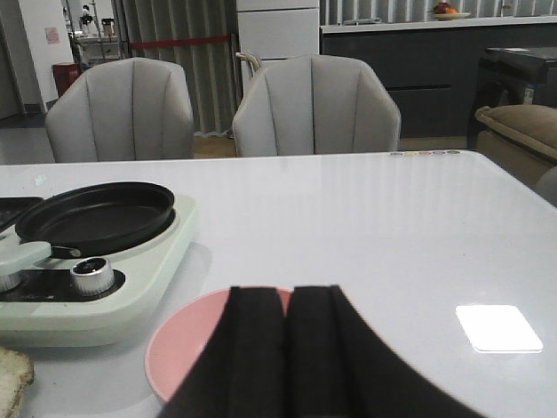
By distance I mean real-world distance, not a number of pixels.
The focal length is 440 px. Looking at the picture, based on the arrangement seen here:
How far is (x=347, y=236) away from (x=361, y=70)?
33.60 inches

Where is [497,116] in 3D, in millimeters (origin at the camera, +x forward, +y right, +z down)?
(1549, 772, -327)

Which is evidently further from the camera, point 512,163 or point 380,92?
point 512,163

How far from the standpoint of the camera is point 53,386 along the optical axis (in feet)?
1.18

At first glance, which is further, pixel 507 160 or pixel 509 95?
pixel 509 95

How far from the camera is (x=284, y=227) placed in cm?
61.1

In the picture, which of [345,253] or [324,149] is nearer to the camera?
[345,253]

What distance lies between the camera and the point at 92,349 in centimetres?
39.8

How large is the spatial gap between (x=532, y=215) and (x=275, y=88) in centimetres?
87.0

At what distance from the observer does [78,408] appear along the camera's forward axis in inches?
13.34

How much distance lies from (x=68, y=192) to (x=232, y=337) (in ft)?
1.72

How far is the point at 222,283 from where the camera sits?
0.49 meters

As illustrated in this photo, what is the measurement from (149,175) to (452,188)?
21.57 inches

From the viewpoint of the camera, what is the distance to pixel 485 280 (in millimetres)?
472

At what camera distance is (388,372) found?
0.08 meters

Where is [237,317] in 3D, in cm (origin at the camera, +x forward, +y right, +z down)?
(9.7, -0.9, 2.4)

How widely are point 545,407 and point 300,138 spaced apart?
3.582 ft

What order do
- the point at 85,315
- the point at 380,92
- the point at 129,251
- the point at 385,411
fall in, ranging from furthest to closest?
the point at 380,92
the point at 129,251
the point at 85,315
the point at 385,411

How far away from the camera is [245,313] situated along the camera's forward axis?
0.323 feet

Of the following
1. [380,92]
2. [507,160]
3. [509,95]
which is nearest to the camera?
[380,92]

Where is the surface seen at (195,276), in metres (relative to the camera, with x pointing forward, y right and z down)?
(0.504, -0.095, 0.077)

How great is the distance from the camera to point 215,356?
84 mm

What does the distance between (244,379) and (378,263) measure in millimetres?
453
